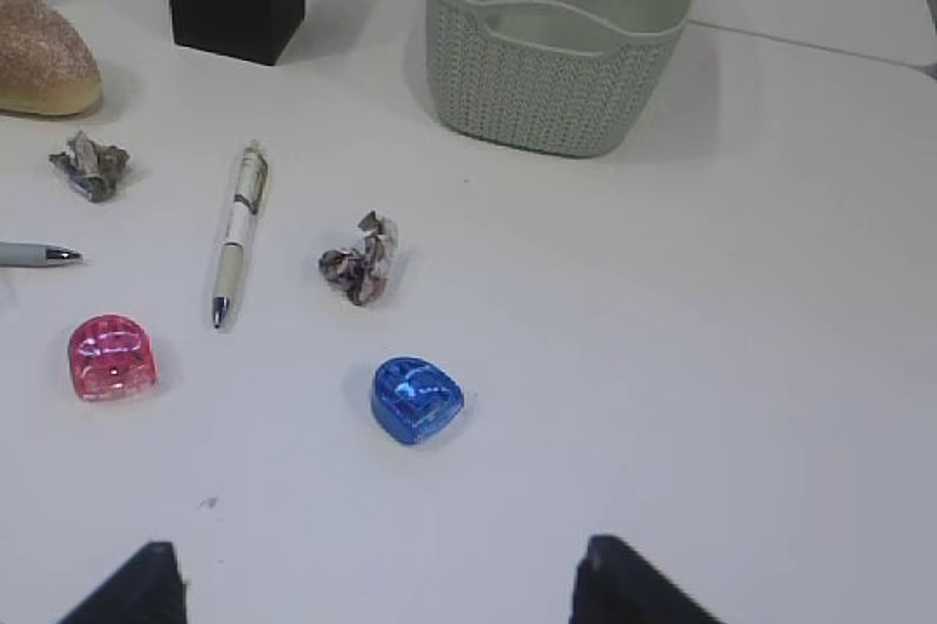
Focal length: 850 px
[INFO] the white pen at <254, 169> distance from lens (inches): 19
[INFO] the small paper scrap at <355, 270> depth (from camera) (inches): 17
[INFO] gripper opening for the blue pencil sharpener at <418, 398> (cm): 4
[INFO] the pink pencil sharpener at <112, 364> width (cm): 4
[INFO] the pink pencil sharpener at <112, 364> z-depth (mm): 389
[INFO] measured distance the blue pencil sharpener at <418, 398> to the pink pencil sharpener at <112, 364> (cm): 14
